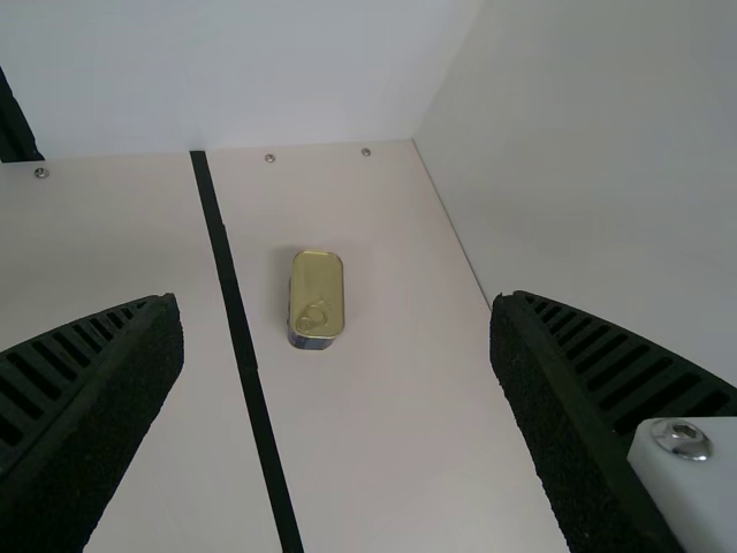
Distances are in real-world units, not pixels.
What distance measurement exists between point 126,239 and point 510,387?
1.627ft

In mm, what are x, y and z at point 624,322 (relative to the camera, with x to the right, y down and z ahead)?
(244, 44, 429)

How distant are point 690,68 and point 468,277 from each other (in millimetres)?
328

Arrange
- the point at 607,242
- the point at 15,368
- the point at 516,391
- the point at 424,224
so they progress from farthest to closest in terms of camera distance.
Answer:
the point at 424,224 > the point at 607,242 > the point at 516,391 > the point at 15,368

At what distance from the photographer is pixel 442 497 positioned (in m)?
0.459

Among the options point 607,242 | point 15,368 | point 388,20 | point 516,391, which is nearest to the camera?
point 15,368

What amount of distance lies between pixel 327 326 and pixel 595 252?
277 mm

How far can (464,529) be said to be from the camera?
45.0 cm

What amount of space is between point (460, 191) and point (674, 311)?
30.5 centimetres

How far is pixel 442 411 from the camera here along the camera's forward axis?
0.503 meters

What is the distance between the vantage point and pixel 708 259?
356mm

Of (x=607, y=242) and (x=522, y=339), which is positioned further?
(x=607, y=242)

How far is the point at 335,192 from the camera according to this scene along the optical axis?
606mm

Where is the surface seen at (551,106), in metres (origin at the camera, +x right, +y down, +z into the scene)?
(0.187, -0.174, 0.463)

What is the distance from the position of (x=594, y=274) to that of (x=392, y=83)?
0.345 meters

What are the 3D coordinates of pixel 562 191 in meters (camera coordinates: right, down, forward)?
(0.201, -0.087, 0.469)

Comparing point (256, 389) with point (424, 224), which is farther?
point (424, 224)

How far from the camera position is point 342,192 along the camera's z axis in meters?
0.610

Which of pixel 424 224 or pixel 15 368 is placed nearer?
pixel 15 368

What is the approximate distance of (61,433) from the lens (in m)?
0.068

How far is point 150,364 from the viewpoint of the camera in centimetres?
9.7

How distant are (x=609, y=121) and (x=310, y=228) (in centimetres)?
34.4

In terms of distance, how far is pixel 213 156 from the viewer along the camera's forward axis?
578 millimetres
